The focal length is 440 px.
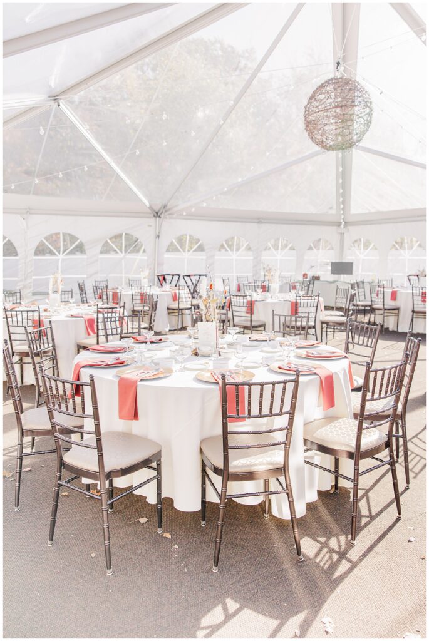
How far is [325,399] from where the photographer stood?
2.96m

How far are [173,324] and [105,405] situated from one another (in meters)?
7.28

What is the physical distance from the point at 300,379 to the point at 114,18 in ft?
12.4

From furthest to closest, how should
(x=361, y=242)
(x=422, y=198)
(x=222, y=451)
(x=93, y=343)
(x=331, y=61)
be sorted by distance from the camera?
1. (x=361, y=242)
2. (x=422, y=198)
3. (x=331, y=61)
4. (x=93, y=343)
5. (x=222, y=451)

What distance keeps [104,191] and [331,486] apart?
1023 cm

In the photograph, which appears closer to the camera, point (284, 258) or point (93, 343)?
point (93, 343)

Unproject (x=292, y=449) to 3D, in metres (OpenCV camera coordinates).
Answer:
(0.49, 0.80, 2.75)

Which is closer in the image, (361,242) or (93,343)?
(93,343)

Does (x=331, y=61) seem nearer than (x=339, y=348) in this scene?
No

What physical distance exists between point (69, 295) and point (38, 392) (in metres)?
9.46

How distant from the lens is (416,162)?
11641 mm

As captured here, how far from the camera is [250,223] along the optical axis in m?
15.2

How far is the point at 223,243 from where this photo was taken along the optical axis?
15273 mm

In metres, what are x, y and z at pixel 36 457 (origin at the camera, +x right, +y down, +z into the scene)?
(-1.52, 1.18, 3.78)

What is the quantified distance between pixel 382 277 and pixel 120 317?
40.1 feet

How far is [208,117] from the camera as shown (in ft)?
32.1

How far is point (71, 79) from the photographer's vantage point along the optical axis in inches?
246

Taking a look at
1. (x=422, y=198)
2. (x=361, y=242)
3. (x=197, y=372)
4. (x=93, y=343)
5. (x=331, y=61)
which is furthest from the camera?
(x=361, y=242)

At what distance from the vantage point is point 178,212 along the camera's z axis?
13.7 m

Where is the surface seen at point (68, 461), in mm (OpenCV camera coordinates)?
(-849, 821, 2568)

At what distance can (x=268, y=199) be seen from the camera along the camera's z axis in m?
13.8

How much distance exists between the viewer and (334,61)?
947cm

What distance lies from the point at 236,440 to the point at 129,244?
39.2ft
